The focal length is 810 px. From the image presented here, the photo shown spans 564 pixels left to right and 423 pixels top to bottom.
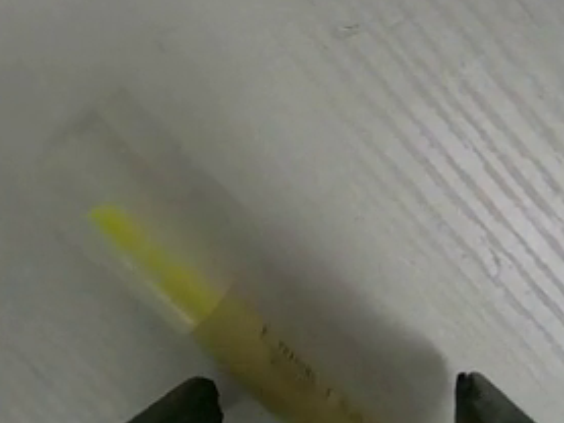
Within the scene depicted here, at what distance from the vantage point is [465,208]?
0.491 ft

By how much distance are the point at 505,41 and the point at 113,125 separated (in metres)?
0.072

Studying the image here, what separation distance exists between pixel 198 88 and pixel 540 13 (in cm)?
6.3

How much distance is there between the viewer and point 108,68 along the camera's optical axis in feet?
0.482

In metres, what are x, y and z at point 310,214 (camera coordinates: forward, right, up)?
(0.150, 0.005, -0.001)

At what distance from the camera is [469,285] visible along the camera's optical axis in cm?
15.1

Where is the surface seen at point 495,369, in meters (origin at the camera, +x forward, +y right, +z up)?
(0.153, 0.042, -0.031)

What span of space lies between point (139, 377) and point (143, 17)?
65 millimetres

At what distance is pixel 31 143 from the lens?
148mm

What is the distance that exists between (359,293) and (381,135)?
1.17 inches

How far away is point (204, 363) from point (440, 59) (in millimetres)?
71

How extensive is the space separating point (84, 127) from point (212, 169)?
0.023 meters

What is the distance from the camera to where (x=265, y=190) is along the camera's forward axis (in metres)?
0.149

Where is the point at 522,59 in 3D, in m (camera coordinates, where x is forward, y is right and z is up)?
(0.147, 0.044, 0.028)

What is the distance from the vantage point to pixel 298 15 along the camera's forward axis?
0.480ft

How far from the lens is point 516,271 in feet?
0.495

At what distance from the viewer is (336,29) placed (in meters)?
0.147

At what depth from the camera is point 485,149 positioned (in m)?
0.149
